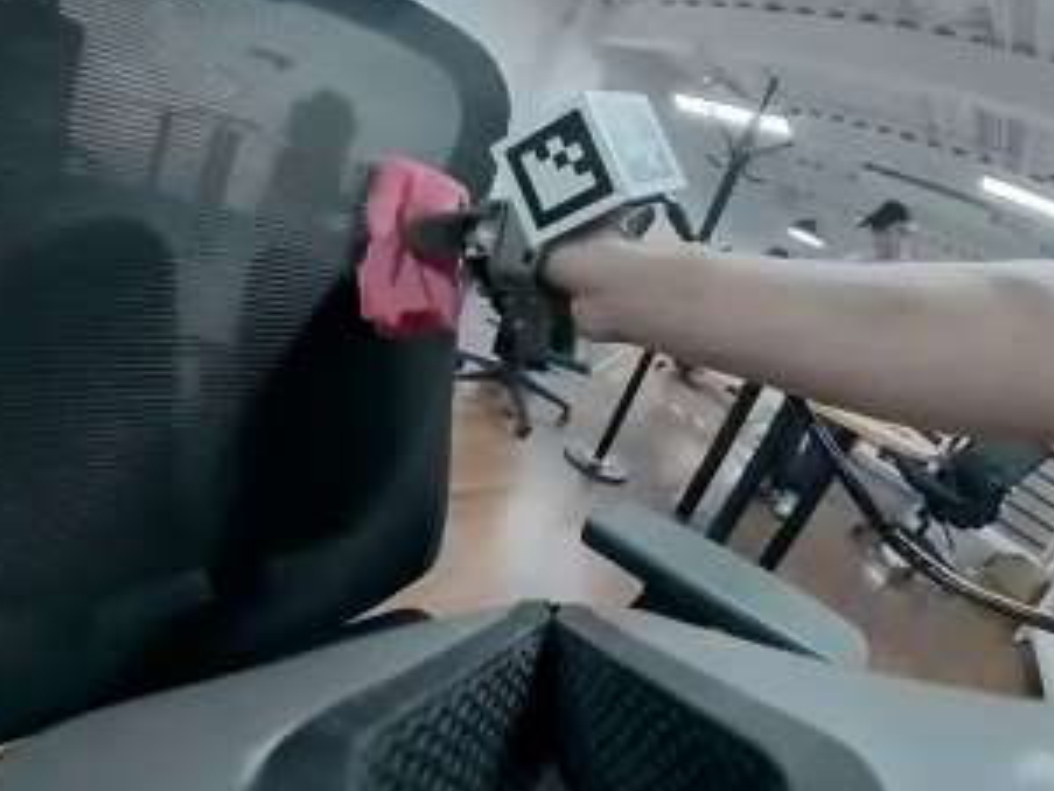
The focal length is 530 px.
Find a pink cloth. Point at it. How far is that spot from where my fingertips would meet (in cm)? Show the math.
Where the fingertips would meet: at (582, 601), depth: about 11.0 cm
Pink cloth: at (407, 299), depth: about 36.6 cm
Forward = object depth - fingertip depth = 36.6 - 11.0 = 25.6 cm
Right of the fingertips: about -10.5 cm
Down from the fingertips: about -9.5 cm
Distance = sqrt(forward^2 + right^2 + down^2) = sqrt(25.6^2 + (-10.5)^2 + (-9.5)^2) = 29.3 cm
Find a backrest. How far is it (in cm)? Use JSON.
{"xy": [120, 442], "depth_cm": 23.8}
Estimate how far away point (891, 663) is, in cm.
157.0
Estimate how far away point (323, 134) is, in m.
0.32
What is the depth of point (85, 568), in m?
0.22
